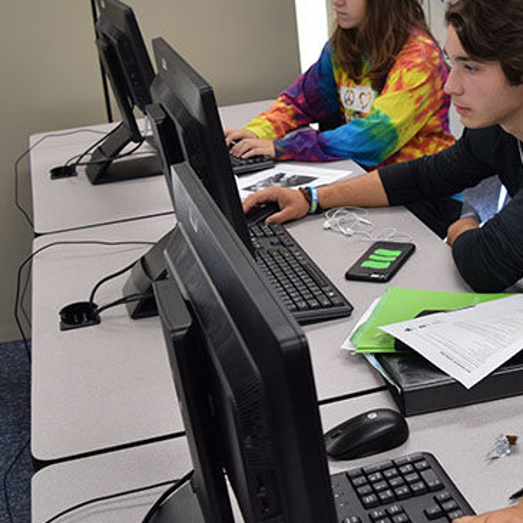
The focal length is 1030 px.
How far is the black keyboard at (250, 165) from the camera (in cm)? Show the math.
Opposite edges: (231, 163), (274, 164)
Real span across the line of sight ~ 11.4 cm
Span in the image = sqrt((274 - 231)**2 + (164 - 163)**2) = 43 px
Distance = focal length * real span / span in the image = 1030 * 11.4 / 43 = 273.1 cm
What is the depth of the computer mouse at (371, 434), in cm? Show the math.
Opposite edges: (325, 445), (407, 423)
Real span across the line of sight ~ 10.7 cm
Span in the image = sqrt((407 - 325)**2 + (445 - 423)**2) = 85 px
Distance = focal length * real span / span in the image = 1030 * 10.7 / 85 = 129.7 cm
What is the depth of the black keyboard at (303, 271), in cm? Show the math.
Opposite edges: (250, 224), (334, 320)
Real span across the line of sight ~ 22.9 cm
Span in the image = sqrt((334 - 250)**2 + (320 - 224)**2) = 128 px
Distance = focal length * real span / span in the image = 1030 * 22.9 / 128 = 184.3 cm
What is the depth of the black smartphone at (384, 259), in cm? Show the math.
Opposite edges: (345, 277), (415, 247)
Real span across the line of sight ~ 14.6 cm
Span in the image = sqrt((415 - 345)**2 + (277 - 247)**2) = 76 px
Distance = focal length * real span / span in the image = 1030 * 14.6 / 76 = 197.9 cm
